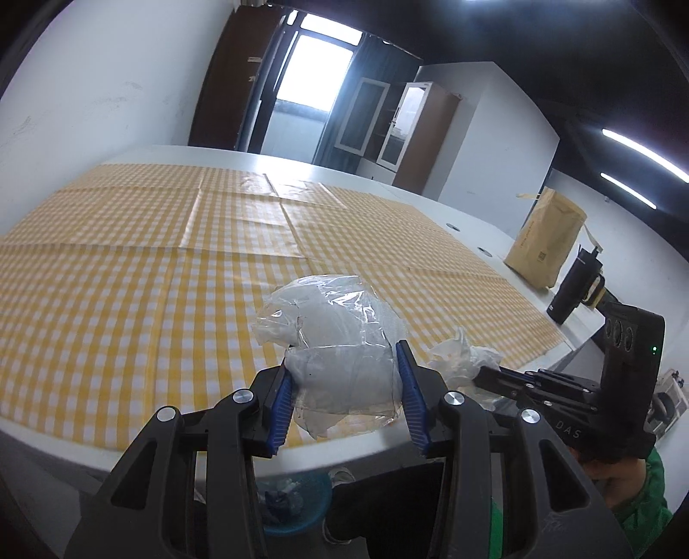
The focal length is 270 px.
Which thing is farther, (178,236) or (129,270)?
(178,236)

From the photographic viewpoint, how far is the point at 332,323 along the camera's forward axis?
0.105 meters

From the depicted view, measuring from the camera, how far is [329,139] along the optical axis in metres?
3.056

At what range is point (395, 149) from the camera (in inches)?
99.60

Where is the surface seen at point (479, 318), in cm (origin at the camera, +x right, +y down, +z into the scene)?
(22.9, 5.7, 41.9)

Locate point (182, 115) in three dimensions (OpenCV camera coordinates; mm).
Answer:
(-1184, -1229, 1338)

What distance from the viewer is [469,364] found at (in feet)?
0.618

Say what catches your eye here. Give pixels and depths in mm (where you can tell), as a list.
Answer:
- yellow checked cloth [172,280]: 252 mm
- crumpled clear plastic wrapper [336,339]
- black tumbler [572,288]: 519 mm
- bin [297,499]: 560 mm
- brown paper bag [547,240]: 680 mm

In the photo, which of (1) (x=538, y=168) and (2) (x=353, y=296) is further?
(1) (x=538, y=168)

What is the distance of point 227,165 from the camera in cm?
72.9

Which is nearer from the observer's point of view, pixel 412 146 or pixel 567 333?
pixel 567 333

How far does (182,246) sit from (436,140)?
277.1 centimetres

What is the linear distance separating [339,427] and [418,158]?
2.801 meters

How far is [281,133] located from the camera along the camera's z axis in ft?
10.089

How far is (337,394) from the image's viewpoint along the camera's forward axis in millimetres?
95

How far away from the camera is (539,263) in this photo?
2.352 ft

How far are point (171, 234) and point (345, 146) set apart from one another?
325.9 cm

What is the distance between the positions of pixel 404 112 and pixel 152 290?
2996mm
